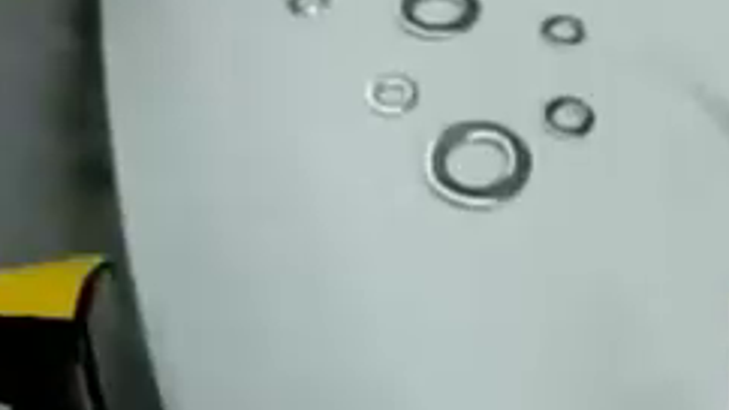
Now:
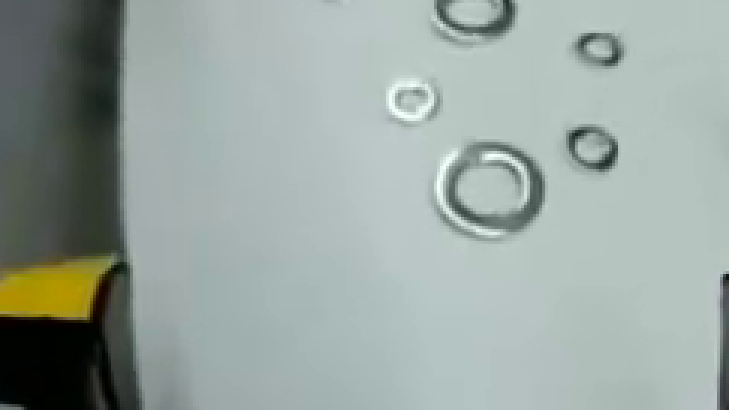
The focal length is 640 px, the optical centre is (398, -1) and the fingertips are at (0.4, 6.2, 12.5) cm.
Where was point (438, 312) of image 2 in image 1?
[441, 281]
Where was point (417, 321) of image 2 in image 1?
[422, 292]
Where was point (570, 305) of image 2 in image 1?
[569, 261]
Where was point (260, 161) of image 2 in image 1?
[250, 165]
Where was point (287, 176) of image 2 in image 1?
[278, 175]
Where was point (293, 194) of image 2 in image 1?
[286, 191]
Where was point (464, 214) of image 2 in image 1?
[455, 187]
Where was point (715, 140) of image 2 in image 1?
[684, 94]
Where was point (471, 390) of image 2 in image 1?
[485, 352]
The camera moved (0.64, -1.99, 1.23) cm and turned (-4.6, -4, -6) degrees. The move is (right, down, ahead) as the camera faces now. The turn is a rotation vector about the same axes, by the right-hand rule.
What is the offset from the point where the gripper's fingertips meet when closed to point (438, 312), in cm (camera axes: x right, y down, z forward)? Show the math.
Same point in image 1: (441, 281)
Lens distortion: too large to triangulate
Depth ≈ 17.1 cm
Right of the camera ≈ 1.2 cm
Down from the camera ≈ 9.1 cm
From the fingertips = (right, down, depth) - fingertips = (1.2, 9.1, 17.1) - (0.4, 6.2, 12.5) = (0.8, 2.9, 4.6) cm
Between the fingers? no
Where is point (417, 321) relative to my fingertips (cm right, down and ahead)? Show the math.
Same point in image 1: (422, 292)
Lens distortion: too large to triangulate
Depth ≈ 16.9 cm
Right of the camera ≈ 0.5 cm
Down from the camera ≈ 9.3 cm
From the fingertips = (right, down, depth) - fingertips = (0.5, 9.3, 16.9) - (0.4, 6.2, 12.5) = (0.1, 3.1, 4.4) cm
Between the fingers? no
